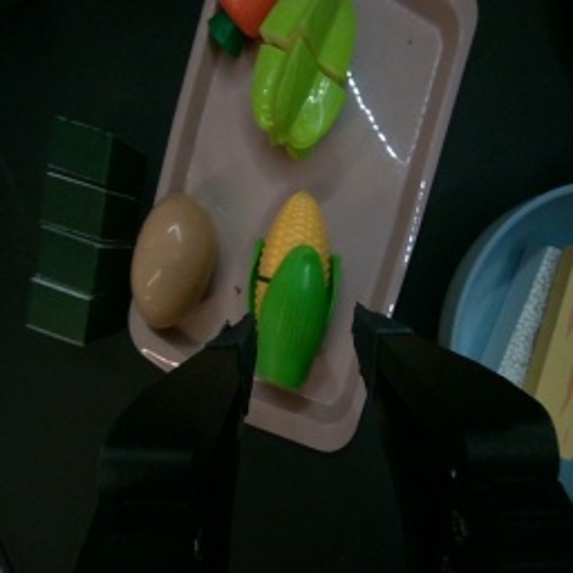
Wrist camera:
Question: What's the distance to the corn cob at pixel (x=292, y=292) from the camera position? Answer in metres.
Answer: Its depth is about 0.195 m.

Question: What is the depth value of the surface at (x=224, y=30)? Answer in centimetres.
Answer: Roughly 22.6 cm.

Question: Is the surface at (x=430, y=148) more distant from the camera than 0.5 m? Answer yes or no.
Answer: no

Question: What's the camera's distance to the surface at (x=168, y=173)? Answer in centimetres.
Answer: The camera is 24.1 cm from the surface at (x=168, y=173).

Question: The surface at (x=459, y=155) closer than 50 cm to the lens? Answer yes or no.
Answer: yes

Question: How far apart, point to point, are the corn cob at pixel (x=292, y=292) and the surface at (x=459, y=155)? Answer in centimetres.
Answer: About 13.9 cm.

